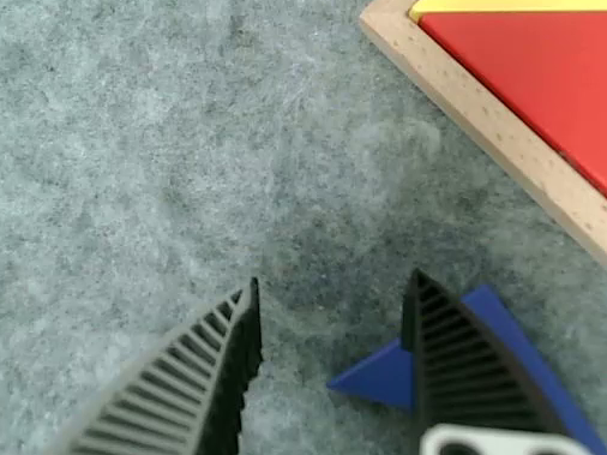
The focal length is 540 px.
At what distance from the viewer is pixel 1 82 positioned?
0.585ft

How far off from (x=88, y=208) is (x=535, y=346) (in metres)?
0.13

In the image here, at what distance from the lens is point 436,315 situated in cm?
10.9

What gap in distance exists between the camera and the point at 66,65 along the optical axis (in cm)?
17.3

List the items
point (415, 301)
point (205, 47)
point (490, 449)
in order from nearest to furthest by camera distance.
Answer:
point (490, 449) → point (415, 301) → point (205, 47)

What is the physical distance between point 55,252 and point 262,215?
0.06m

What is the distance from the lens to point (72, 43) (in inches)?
6.87

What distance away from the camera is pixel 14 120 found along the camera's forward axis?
0.572ft

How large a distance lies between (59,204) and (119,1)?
6.8cm

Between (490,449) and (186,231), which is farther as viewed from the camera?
(186,231)

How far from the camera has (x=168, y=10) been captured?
16.8 centimetres

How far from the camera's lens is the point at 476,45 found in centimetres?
13.6

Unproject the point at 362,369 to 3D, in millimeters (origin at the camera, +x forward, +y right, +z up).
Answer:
(137, 15, -35)

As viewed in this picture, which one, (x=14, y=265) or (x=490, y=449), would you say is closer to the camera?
(x=490, y=449)

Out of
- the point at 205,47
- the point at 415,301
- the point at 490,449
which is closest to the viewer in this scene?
the point at 490,449

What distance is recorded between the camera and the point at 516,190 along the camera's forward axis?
0.14m

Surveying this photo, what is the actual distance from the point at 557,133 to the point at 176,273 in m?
0.10

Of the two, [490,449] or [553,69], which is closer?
[490,449]

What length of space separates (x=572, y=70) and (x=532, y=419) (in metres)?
0.09

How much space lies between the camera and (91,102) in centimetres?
16.8

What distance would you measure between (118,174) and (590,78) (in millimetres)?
130

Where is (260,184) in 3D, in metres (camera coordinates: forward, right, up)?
(0.154, -0.012, 0.012)

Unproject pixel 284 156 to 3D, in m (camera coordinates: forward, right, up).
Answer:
(0.153, -0.005, 0.020)
